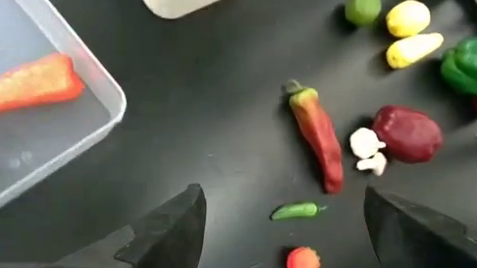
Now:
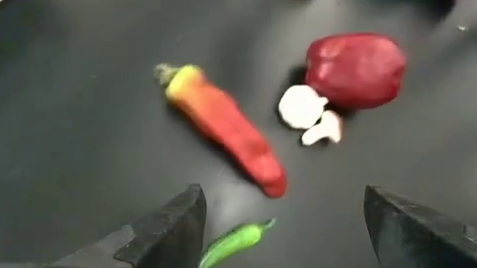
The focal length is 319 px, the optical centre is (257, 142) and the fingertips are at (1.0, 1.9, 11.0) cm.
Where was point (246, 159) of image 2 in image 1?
[327, 160]
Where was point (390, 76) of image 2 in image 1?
[430, 145]
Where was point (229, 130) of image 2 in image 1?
[324, 138]
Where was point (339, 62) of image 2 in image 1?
[400, 124]
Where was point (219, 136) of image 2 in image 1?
[317, 140]
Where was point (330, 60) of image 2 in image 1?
[395, 120]
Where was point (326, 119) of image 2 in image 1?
[377, 157]
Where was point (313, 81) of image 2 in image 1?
[379, 130]
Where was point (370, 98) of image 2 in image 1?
[412, 155]
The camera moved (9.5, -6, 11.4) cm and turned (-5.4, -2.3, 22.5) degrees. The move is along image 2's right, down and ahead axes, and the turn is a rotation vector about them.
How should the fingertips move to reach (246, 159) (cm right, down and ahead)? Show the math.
Same point in image 1: (327, 160)
Lens distortion: small
Without the rotation = (327, 160) rotated by (5.4, 2.3, -22.5) degrees = (336, 100)
Shift in x = 336 - 246 = 90 px
Pixels from centre = 336 - 257 = 79 px
Depth = (focal length * move right - pixels from centre * move ahead) / shift = (319 * 9.5 - 79 * 11.4) / 90 = (3030.5 - 900.6) / 90 = 2129.9 / 90 = 23.7 cm
Right of the camera = (x - centre x) * depth / focal length = (246 - 257) * 23.7 / 319 = -0.8 cm
Down from the camera = (y - centre y) * depth / focal length = (159 - 142) * 23.7 / 319 = 1.3 cm
Offset = (right, down, depth) - fingertips = (-0.8, 1.3, 23.7) - (1.0, 1.9, 11.0) = (-1.8, -0.6, 12.7) cm
Would the fingertips close on that exact spot? no
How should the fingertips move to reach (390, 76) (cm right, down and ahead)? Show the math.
Same point in image 1: (430, 145)
Lens distortion: small
Without the rotation = (430, 145) rotated by (5.4, 2.3, -22.5) degrees = (431, 44)
Shift in x = 431 - 390 = 41 px
Pixels from centre = 431 - 257 = 174 px
Depth = (focal length * move right - pixels from centre * move ahead) / shift = (319 * 9.5 - 174 * 11.4) / 41 = (3030.5 - 1983.6) / 41 = 1046.9 / 41 = 25.5 cm
Right of the camera = (x - centre x) * depth / focal length = (390 - 257) * 25.5 / 319 = 10.6 cm
Down from the camera = (y - centre y) * depth / focal length = (76 - 142) * 25.5 / 319 = -5.3 cm
Offset = (right, down, depth) - fingertips = (10.6, -5.3, 25.5) - (1.0, 1.9, 11.0) = (9.6, -7.2, 14.5) cm
Would the fingertips close on that exact spot? no
